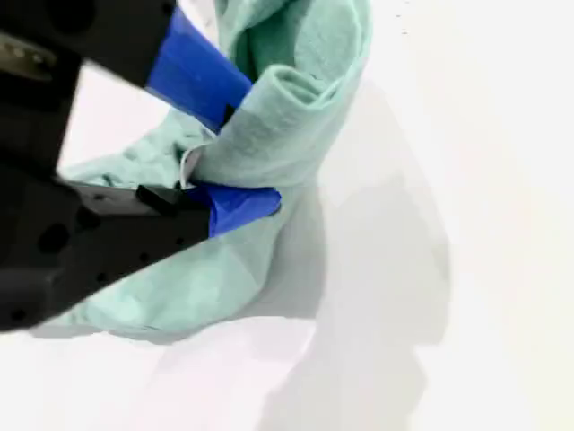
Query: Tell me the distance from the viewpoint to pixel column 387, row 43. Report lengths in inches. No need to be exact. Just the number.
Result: 8
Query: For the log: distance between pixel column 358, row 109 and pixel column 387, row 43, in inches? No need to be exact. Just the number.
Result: 2
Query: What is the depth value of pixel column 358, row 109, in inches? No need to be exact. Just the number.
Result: 8
